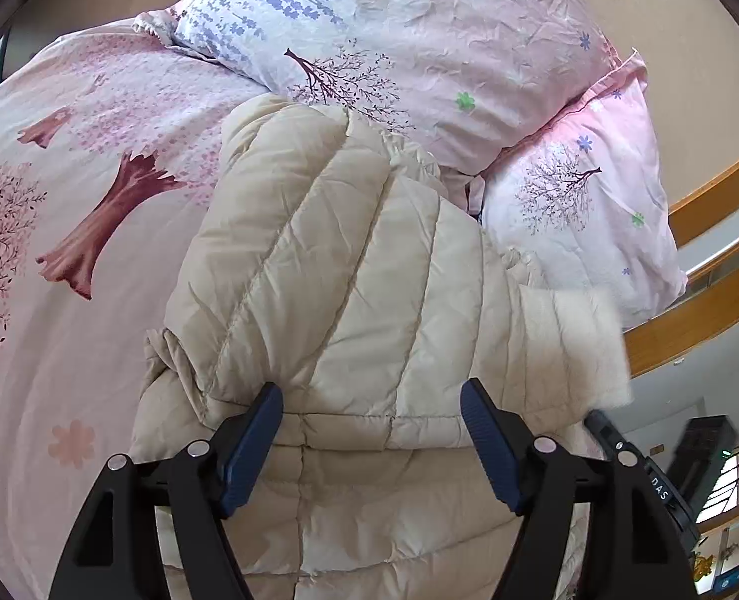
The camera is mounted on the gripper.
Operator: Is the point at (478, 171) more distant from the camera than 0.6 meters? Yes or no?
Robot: No.
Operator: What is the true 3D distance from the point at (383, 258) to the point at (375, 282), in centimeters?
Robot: Just about 1.5 centimeters.
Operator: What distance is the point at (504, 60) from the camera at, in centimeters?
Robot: The depth is 22.3 centimeters.
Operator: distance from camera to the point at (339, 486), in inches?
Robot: Estimated at 4.6 inches.
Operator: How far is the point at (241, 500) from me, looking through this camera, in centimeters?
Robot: It's about 6.3 centimeters away.
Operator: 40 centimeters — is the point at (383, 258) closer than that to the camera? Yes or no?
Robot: Yes.
